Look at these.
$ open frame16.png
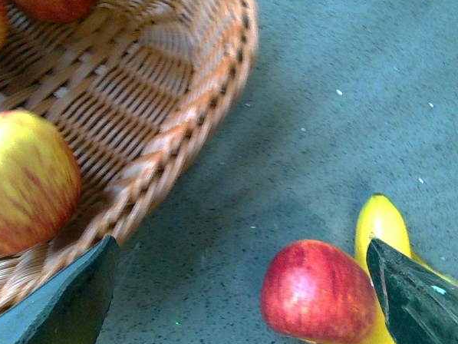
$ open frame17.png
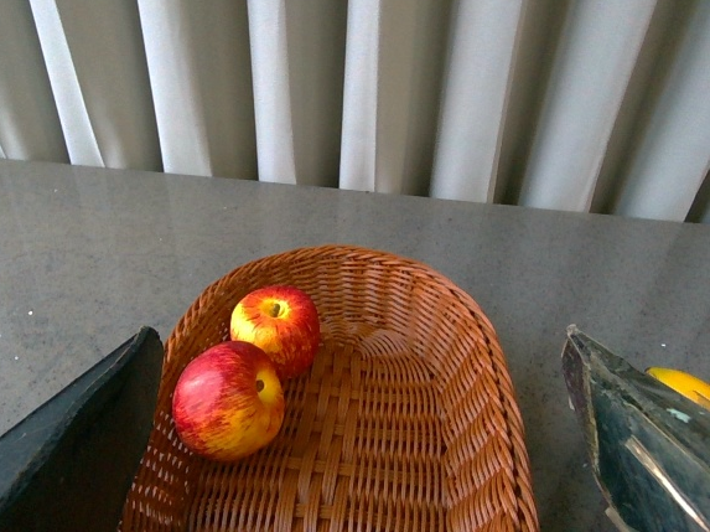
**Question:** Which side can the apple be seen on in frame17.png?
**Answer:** left

